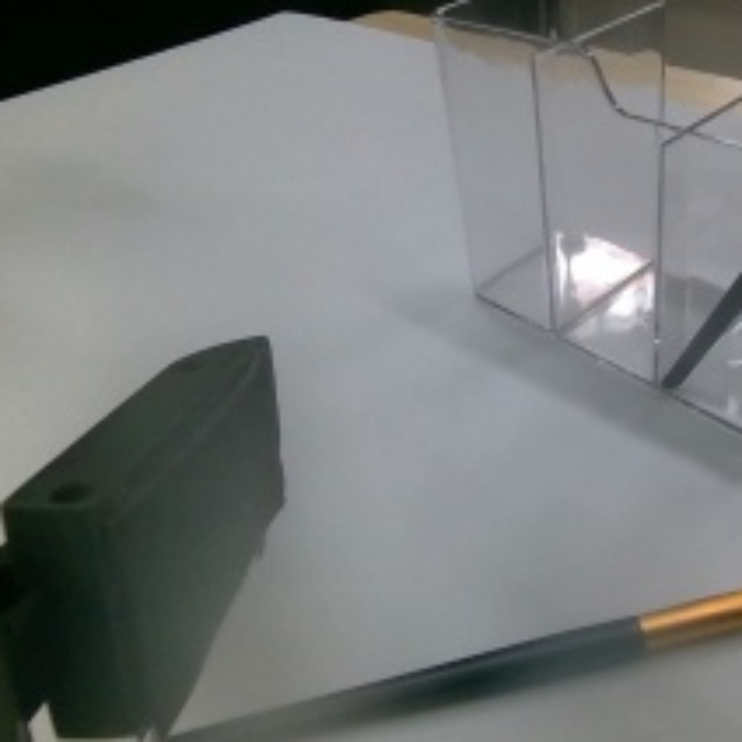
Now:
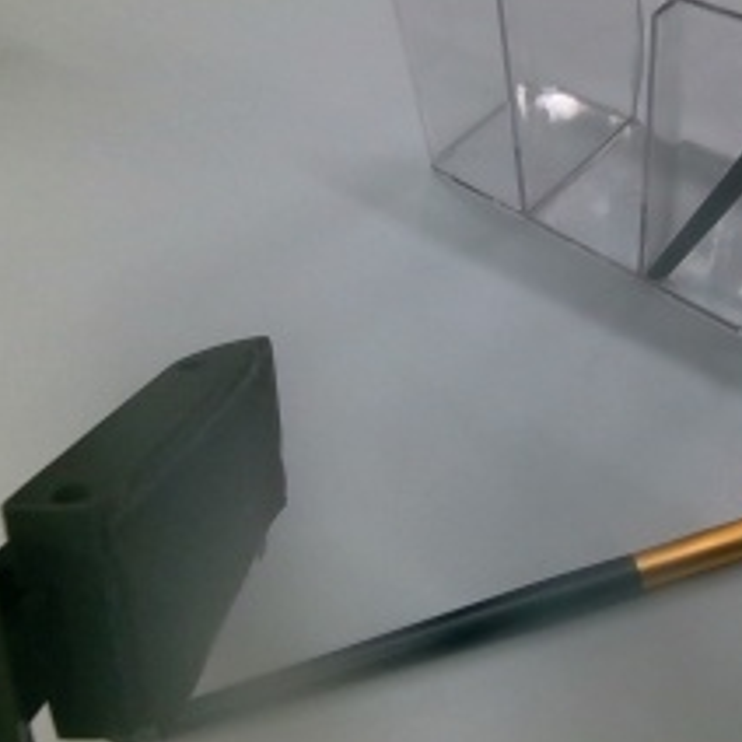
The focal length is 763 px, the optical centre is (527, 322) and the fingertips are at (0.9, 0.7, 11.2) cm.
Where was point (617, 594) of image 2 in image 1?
[621, 655]
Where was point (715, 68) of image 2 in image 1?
[718, 205]
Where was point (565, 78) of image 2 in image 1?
[596, 227]
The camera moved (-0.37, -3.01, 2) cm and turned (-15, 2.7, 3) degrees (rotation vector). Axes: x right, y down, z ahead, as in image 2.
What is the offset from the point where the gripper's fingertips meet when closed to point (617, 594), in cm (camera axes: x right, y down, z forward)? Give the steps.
In image 1: (621, 655)
Lens distortion: small
Corrected for the turn = (621, 655) rotated by (15, -2.7, -3) degrees = (590, 432)
Disparity in y = 432 - 594 = -162 px
Pixels from centre = 432 - 322 = 110 px
Depth = (focal length * move down - pixels from centre * move ahead) / disparity = (763 * (-3.01) - 110 * 2) / (-162) = (-2296.63 - 220) / (-162) = -2516.63 / (-162) = 15.5 cm
Right of the camera = (x - centre x) * depth / focal length = (617 - 527) * 15.5 / 763 = 1.8 cm
Down from the camera = (y - centre y) * depth / focal length = (594 - 322) * 15.5 / 763 = 5.5 cm
Offset = (right, down, depth) - fingertips = (1.8, 5.5, 15.5) - (0.9, 0.7, 11.2) = (0.9, 4.8, 4.3) cm
If I closed now, would that point be between the fingertips? no
